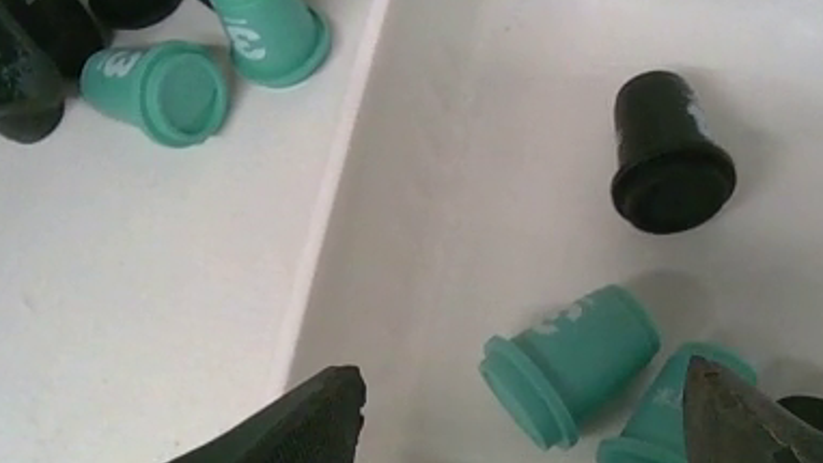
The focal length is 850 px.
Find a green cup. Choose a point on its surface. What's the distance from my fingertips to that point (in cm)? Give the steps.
Where the fingertips would meet: at (488, 389), depth ≈ 14.9 cm
Green cup: at (166, 89), depth ≈ 27.9 cm
Ahead = object depth - fingertip depth = 27.9 - 14.9 = 13.0 cm
Right of the fingertips ≈ -11.2 cm
Down from the fingertips ≈ -8.4 cm
Straight-line distance = √(ahead² + right² + down²) = √(13.0² + (-11.2)² + (-8.4)²) = 19.1 cm
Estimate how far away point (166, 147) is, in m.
0.303
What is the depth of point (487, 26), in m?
0.291
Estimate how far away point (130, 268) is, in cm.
28.7
